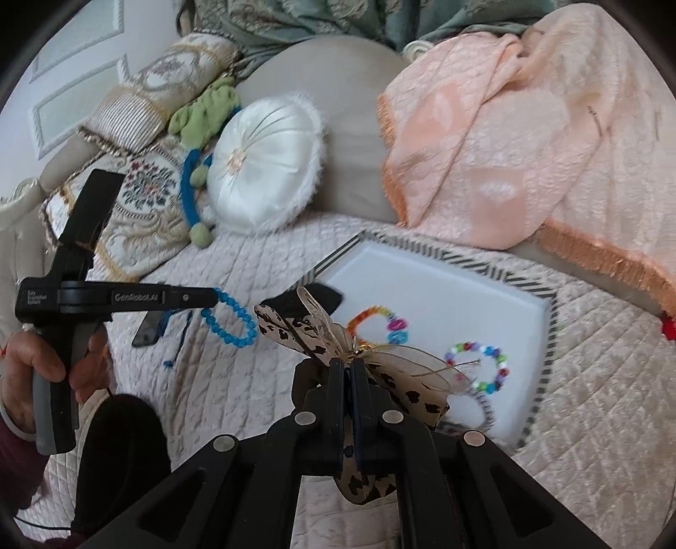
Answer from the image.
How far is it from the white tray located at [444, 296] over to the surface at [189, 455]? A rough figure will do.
38 centimeters
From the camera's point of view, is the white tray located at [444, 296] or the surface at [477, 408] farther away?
the white tray located at [444, 296]
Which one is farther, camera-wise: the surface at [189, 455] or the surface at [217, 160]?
the surface at [217, 160]
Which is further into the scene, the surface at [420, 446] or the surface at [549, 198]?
the surface at [549, 198]
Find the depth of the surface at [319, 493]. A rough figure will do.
18 centimeters
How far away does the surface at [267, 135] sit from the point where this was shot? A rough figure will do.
48 centimeters
